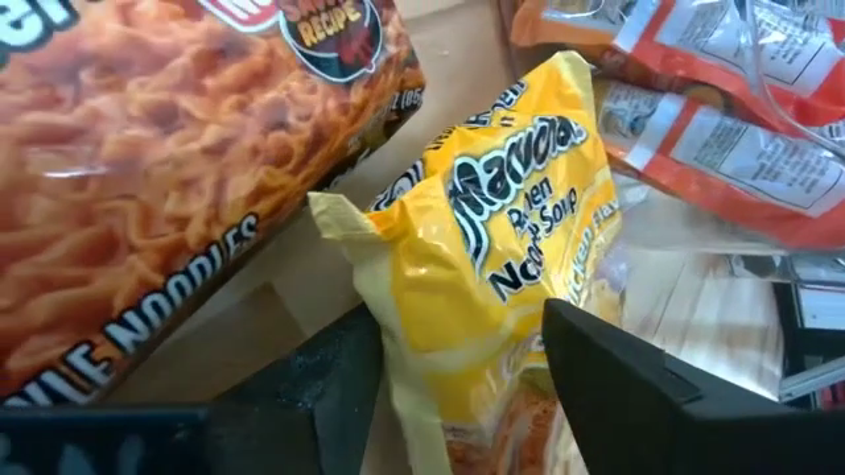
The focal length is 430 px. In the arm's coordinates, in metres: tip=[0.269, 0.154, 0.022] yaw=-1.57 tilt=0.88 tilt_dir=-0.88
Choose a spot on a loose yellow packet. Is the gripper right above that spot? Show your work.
Loose yellow packet: at (508, 251)
Spot straight below the gripper: (465, 316)
Error right in the picture ≈ -0.001 m
Error up in the picture ≈ 0.015 m
Picture right, in the arm's axes = (cos(yaw), sin(yaw)) = (cos(-1.57), sin(-1.57)) = (0.001, -1.000)
Picture up, in the arm's axes = (-sin(yaw), cos(yaw)) = (1.000, 0.001)
Move = error right * picture right + error up * picture up = -0.001 * (0.001, -1.000) + 0.015 * (1.000, 0.001) = (0.015, 0.001) m
Target = tip + move = (0.269, 0.154) + (0.015, 0.001) = (0.284, 0.155) m
Length of the move = sqrt(0.015^2 + 0.001^2) = 0.015 m
Lined up (within 0.02 m)? 0.015 < 0.02, so yes
